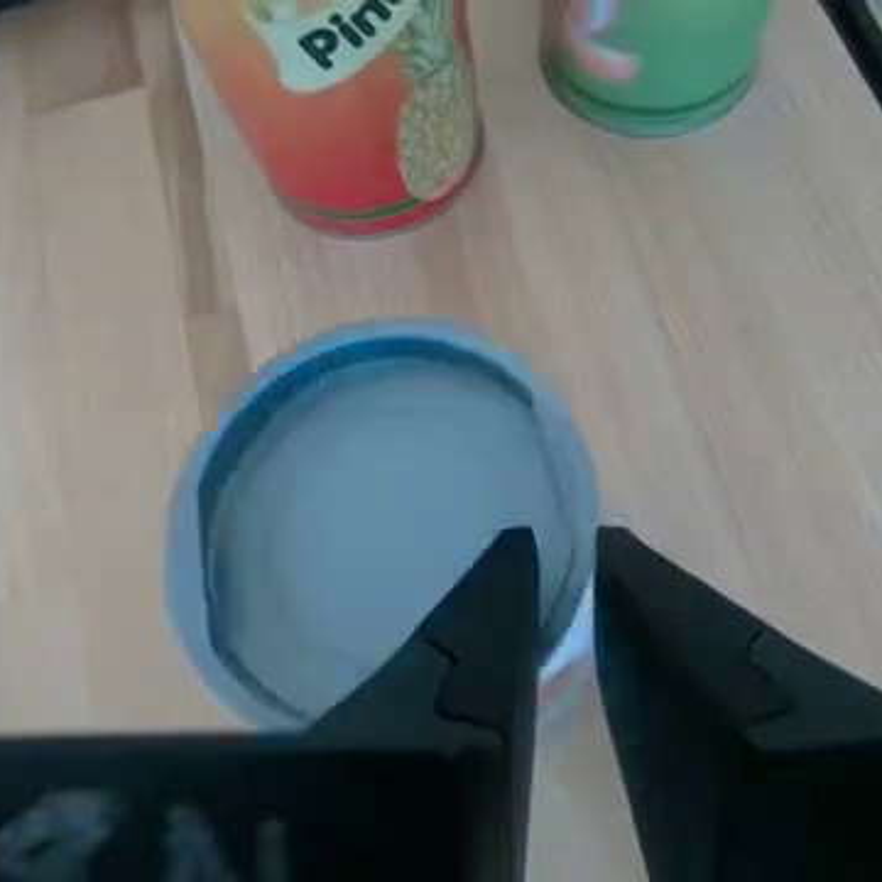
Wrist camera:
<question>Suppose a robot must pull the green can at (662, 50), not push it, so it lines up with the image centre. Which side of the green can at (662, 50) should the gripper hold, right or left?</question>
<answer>left</answer>
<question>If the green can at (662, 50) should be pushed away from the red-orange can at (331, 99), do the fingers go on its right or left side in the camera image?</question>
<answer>left</answer>
